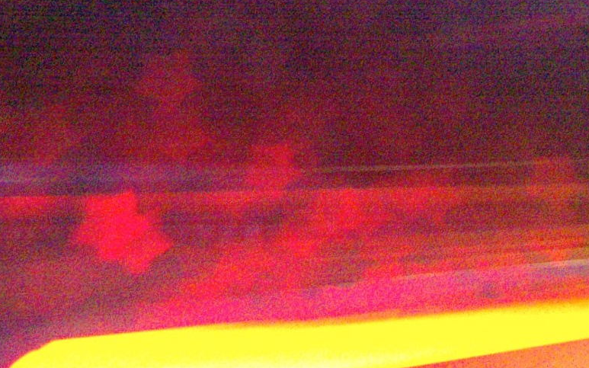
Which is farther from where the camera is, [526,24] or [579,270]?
[526,24]

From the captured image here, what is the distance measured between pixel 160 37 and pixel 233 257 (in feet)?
159

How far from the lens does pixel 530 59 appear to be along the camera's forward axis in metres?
24.0

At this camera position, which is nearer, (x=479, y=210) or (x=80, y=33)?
(x=479, y=210)

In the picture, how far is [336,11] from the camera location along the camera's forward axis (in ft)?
107

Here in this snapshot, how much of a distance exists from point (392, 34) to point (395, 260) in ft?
67.3

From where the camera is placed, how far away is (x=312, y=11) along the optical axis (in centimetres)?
2865

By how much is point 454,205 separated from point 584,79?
152 feet

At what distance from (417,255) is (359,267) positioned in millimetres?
186

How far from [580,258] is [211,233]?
1.35 meters

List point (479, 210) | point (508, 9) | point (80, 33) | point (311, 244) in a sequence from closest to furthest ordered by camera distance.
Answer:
point (311, 244), point (479, 210), point (80, 33), point (508, 9)

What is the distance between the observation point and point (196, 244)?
6.56 feet

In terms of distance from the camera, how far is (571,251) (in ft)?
8.52

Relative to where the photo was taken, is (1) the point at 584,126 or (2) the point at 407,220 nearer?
(2) the point at 407,220

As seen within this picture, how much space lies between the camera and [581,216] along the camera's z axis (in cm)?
261

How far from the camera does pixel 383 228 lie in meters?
2.37

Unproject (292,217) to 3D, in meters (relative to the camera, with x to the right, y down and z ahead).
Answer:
(0.00, 0.09, 2.20)

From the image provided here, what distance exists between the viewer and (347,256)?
7.58 ft

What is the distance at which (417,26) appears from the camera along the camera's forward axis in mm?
22621

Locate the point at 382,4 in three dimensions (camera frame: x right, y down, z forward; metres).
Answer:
(2.97, -5.84, 24.94)

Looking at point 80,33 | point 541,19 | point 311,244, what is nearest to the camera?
point 311,244

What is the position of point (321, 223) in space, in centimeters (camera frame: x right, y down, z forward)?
(9, 12, 232)

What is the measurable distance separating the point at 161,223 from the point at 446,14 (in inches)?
997
